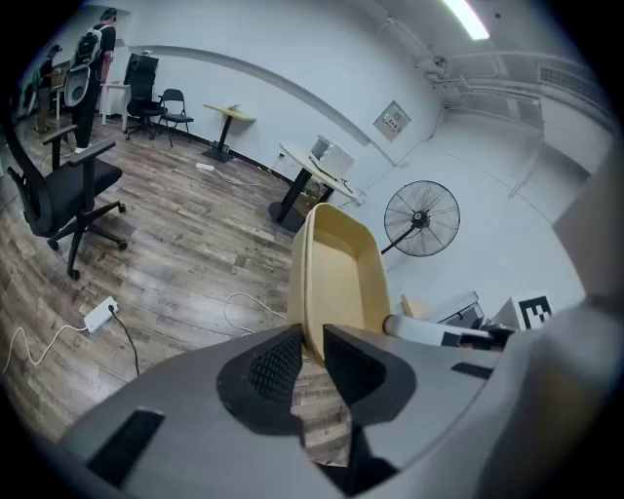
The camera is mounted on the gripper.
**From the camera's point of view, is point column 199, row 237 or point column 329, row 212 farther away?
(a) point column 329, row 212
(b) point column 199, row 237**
(b)

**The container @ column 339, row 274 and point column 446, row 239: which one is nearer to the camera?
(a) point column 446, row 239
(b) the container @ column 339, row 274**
(b)

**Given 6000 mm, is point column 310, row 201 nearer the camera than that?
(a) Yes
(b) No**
(a)

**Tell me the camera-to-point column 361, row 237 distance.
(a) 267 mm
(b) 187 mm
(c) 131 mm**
(b)

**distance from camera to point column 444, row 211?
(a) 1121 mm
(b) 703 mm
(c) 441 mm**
(a)

